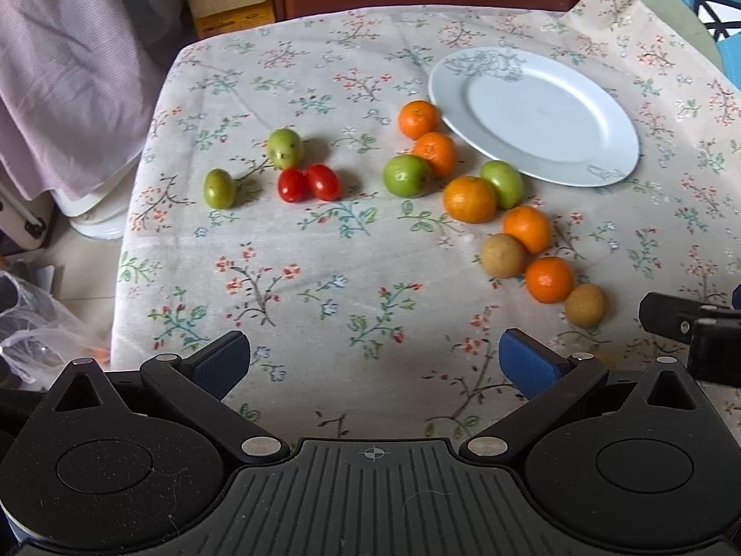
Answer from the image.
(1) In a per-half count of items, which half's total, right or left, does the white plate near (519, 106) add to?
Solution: right
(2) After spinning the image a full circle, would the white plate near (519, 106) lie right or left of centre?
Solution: right
